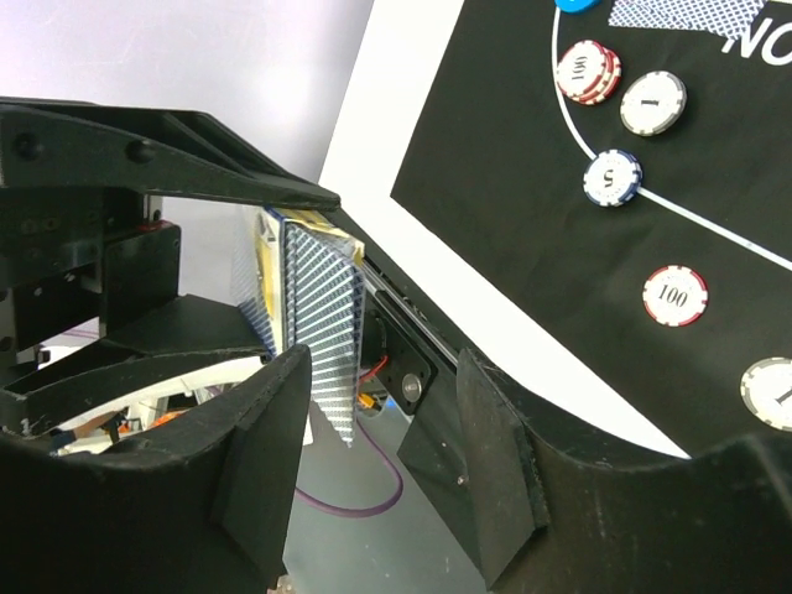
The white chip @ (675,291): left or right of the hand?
Right
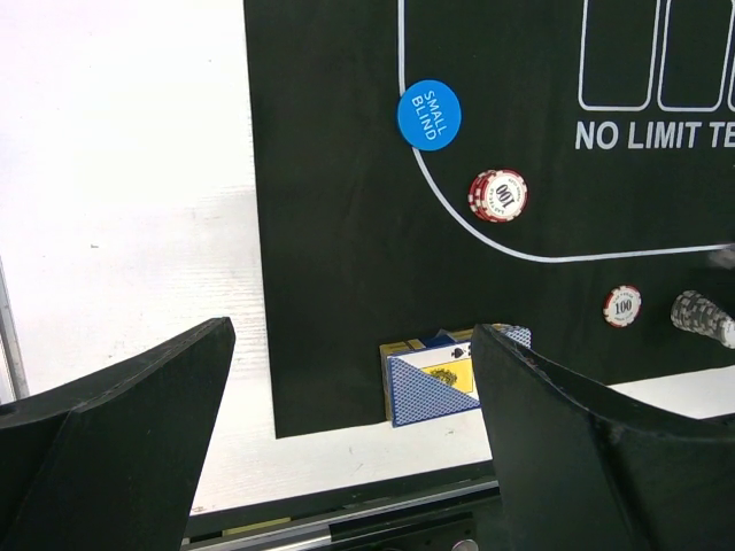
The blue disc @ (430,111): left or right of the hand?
Right
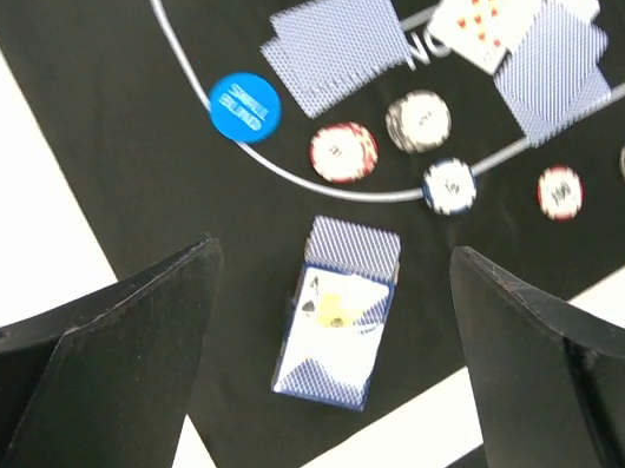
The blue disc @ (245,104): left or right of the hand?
Left
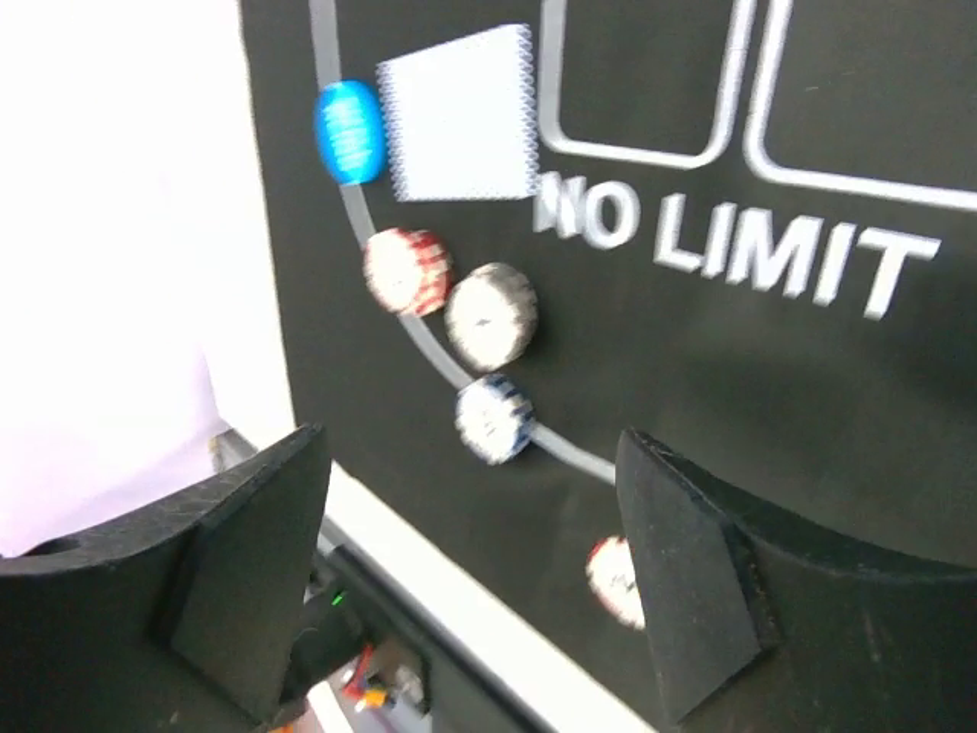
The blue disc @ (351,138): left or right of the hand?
Left
